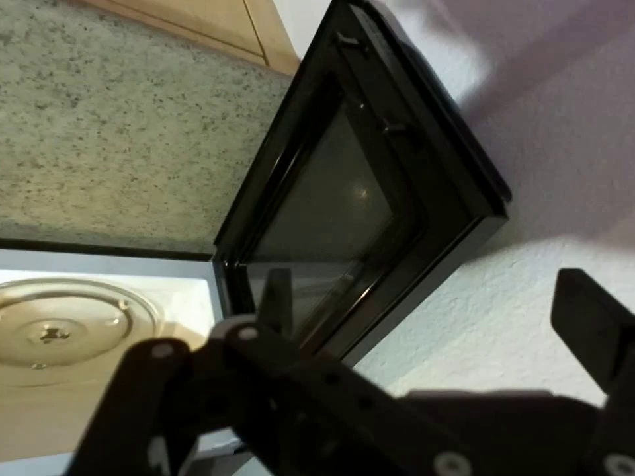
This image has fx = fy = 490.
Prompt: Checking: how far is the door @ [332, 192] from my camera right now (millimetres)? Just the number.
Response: 465

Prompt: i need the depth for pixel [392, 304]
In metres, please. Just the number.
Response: 0.348

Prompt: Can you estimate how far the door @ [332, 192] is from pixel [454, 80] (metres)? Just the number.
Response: 0.149

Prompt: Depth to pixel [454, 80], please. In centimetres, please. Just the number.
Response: 42.5

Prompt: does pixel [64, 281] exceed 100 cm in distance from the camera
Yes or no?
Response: no

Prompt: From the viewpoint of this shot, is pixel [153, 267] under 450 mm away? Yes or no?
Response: no

